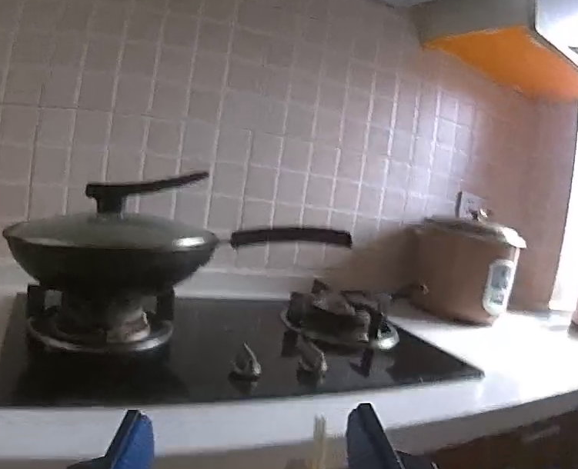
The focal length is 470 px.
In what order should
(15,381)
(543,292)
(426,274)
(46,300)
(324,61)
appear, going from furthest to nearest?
(543,292), (426,274), (324,61), (46,300), (15,381)

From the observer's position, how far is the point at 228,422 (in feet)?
1.511

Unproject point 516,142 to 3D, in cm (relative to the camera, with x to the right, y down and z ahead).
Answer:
(73.5, -31.7, 139.8)

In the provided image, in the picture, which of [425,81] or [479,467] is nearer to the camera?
[479,467]

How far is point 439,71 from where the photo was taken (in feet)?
3.973

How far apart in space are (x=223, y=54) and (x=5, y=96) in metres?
0.449

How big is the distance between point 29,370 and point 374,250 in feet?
2.951

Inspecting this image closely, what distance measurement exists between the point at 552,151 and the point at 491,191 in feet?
0.872

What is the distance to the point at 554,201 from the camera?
1341mm

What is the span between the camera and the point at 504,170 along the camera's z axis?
138.8 centimetres

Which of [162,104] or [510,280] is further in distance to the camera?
[510,280]

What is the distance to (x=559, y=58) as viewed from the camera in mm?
979

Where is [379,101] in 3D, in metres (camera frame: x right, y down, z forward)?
(0.228, -0.335, 1.141)

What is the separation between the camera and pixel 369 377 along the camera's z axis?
2.115 feet

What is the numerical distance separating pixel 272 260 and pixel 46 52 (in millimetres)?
665

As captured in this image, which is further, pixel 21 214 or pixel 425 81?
pixel 425 81

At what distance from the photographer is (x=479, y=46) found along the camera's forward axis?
1088mm

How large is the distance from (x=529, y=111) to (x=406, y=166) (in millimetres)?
594

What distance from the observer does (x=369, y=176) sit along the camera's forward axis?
116.1 centimetres

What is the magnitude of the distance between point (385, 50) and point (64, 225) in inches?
35.52

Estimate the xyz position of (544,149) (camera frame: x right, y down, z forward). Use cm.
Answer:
(83.2, -30.1, 137.3)

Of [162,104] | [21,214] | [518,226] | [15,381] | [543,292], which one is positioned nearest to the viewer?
[15,381]

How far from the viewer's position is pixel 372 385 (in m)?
0.618
